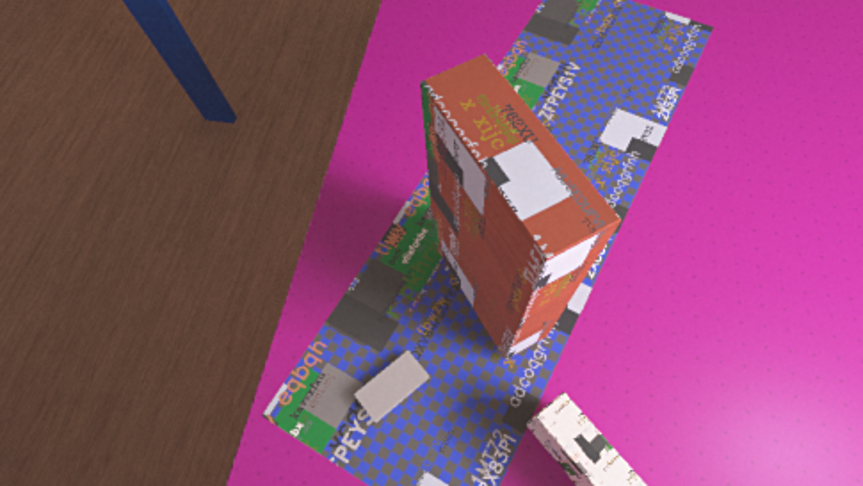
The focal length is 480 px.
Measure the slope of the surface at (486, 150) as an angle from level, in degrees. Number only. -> 0
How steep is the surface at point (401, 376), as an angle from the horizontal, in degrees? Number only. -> 0
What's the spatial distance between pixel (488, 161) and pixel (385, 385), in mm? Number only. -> 257
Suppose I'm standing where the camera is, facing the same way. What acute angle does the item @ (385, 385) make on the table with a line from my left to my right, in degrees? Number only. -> 40
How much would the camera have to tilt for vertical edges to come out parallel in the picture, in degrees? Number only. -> 63
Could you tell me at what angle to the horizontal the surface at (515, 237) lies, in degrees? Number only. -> 90
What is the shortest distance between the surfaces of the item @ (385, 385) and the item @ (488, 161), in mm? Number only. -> 73
